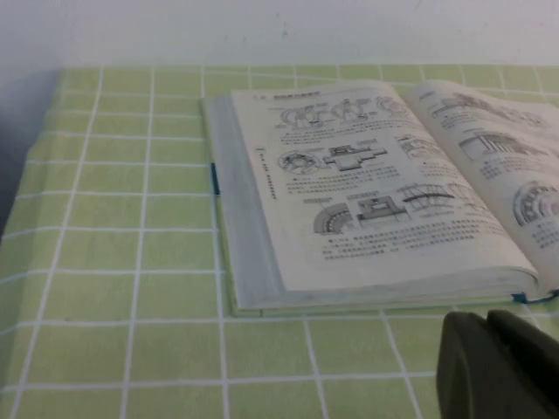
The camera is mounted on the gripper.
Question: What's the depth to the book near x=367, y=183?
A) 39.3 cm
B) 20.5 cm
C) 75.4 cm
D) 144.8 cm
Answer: A)

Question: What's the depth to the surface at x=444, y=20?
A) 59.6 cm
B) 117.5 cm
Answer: A)

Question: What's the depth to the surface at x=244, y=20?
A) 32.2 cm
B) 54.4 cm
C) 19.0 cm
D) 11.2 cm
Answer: B)

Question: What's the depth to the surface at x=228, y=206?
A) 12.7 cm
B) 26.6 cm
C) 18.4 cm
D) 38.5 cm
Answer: D)

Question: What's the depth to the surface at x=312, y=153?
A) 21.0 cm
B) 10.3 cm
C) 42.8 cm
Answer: C)

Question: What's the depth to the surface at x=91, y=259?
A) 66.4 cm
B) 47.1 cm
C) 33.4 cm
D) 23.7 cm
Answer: C)

